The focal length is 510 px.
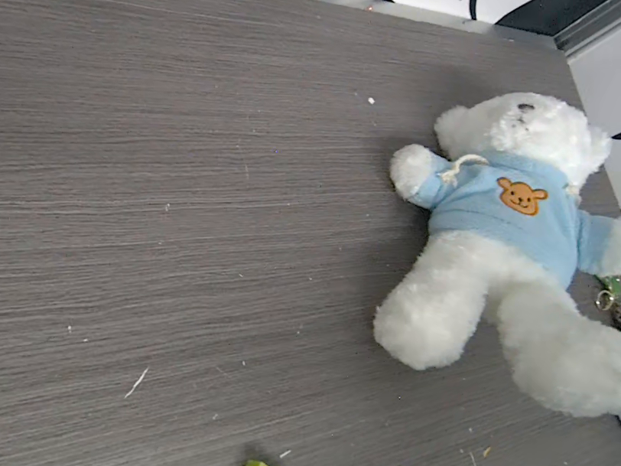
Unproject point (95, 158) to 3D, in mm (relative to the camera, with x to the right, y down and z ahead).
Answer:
(-161, -53, 359)

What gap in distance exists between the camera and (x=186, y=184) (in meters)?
0.40

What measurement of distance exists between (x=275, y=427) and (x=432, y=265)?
0.595 feet

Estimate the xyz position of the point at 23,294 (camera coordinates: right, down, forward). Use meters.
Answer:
(-0.186, 0.038, 0.300)

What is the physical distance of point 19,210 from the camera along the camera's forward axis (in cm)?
31.4

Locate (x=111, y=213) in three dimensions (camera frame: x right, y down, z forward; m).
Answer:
(-0.146, -0.014, 0.353)

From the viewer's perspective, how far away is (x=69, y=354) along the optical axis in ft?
1.00

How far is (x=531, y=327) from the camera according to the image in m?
0.44

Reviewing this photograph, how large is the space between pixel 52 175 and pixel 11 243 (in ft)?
0.18

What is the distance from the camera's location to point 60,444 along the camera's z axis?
28.7 cm

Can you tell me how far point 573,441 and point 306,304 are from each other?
322 millimetres

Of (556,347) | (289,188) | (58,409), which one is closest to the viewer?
(58,409)

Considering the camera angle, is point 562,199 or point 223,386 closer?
point 223,386

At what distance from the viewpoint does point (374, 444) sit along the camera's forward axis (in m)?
0.43

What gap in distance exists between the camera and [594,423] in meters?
0.60

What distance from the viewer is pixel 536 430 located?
0.55 meters

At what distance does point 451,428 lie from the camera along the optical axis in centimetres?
48.2

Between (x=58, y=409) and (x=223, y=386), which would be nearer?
(x=58, y=409)

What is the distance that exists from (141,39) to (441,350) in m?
0.34

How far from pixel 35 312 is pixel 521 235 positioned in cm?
38.8

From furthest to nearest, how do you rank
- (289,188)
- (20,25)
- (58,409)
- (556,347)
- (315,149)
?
(315,149) > (289,188) > (556,347) > (20,25) > (58,409)

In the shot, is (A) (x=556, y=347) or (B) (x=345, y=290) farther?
(B) (x=345, y=290)

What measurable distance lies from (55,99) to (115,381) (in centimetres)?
19.9
